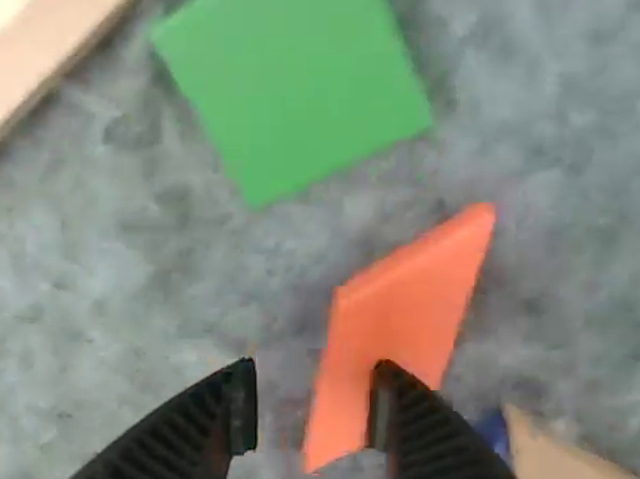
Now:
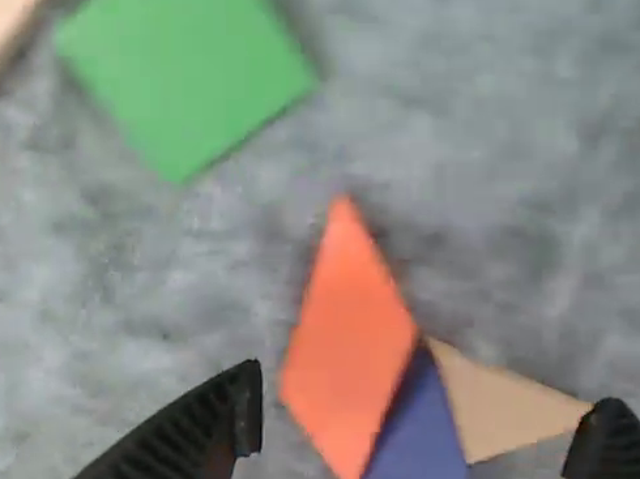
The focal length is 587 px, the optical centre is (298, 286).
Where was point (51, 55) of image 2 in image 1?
[142, 46]
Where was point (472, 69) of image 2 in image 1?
[621, 126]
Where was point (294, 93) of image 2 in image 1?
[409, 132]
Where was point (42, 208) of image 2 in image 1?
[113, 202]
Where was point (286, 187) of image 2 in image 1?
[377, 221]
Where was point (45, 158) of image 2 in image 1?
[122, 152]
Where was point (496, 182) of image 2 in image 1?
[618, 253]
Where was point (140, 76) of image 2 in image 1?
[238, 89]
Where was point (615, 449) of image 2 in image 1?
on the gripper
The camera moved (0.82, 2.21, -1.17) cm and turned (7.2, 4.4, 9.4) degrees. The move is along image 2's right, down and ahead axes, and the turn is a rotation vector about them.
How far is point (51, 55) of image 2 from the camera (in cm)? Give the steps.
Match in image 1: (142, 46)
Lens distortion: small
Corrected for the turn = (142, 46) rotated by (-7.2, -4.4, -9.4) degrees = (69, 155)
Disparity in y = 155 − 55 = 100 px
Pixels from centre = 155 − 286 = -131 px
Depth = (focal length × move down − pixels from centre × move ahead) ÷ disparity = (587 × 2.21 − (-131) × (-1.17)) ÷ 100 = (1297.27 − 153.27) ÷ 100 = 1144 ÷ 100 = 11.4 cm
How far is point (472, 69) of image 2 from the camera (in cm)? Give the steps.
Match in image 1: (621, 126)
Lens distortion: small
Corrected for the turn = (621, 126) rotated by (-7.2, -4.4, -9.4) degrees = (534, 164)
Disparity in y = 164 − 69 = 95 px
Pixels from centre = 164 − 286 = -122 px
Depth = (focal length × move down − pixels from centre × move ahead) ÷ disparity = (587 × 2.21 − (-122) × (-1.17)) ÷ 95 = (1297.27 − 142.74) ÷ 95 = 1154.53 ÷ 95 = 12.2 cm
